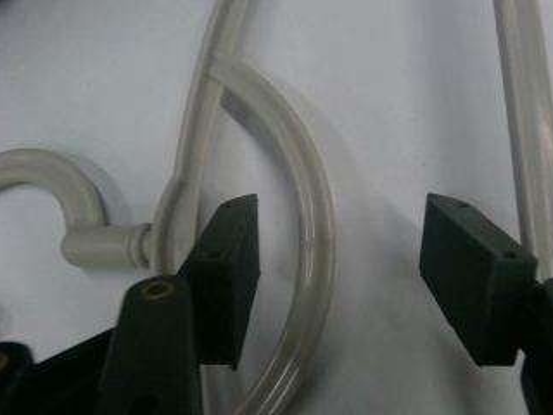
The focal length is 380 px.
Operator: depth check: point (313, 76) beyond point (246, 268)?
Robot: Yes.
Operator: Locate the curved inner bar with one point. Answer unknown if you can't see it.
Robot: (313, 215)
